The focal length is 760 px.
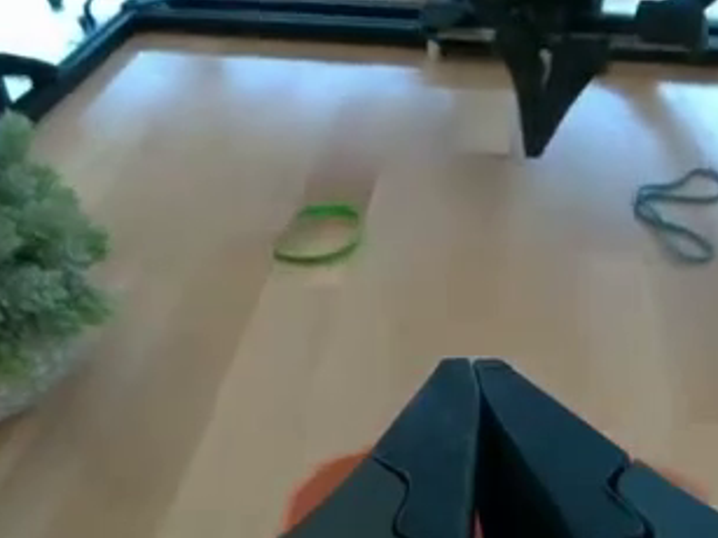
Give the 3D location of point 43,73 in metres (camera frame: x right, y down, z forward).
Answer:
(-0.267, -0.166, 0.644)

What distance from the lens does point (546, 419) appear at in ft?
0.274

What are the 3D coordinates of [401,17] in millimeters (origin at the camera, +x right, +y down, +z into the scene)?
(42, -251, 752)

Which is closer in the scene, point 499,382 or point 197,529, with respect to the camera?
point 499,382

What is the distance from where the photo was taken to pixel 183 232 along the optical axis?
503 millimetres

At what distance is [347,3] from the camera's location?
30.82 inches

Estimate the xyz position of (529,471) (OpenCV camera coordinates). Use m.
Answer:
(0.017, 0.020, 0.073)

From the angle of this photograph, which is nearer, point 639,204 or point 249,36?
point 639,204

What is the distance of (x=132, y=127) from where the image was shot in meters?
0.614

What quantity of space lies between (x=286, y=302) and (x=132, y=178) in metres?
0.184

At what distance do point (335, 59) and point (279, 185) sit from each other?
0.717 ft

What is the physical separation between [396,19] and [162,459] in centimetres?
52.8

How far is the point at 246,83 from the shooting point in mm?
678

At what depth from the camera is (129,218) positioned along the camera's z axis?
51.6 centimetres

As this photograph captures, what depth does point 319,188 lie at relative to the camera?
541 millimetres

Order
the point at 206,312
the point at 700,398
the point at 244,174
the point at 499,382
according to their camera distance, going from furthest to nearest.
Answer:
the point at 244,174
the point at 206,312
the point at 700,398
the point at 499,382

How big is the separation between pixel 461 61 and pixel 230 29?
0.777ft

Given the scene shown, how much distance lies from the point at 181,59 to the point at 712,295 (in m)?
0.512

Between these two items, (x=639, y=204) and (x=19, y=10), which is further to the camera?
(x=19, y=10)

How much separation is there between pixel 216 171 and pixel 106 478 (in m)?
0.267

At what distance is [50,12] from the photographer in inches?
122.43

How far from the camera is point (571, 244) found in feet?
1.588

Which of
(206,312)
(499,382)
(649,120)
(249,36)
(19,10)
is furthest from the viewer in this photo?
(19,10)
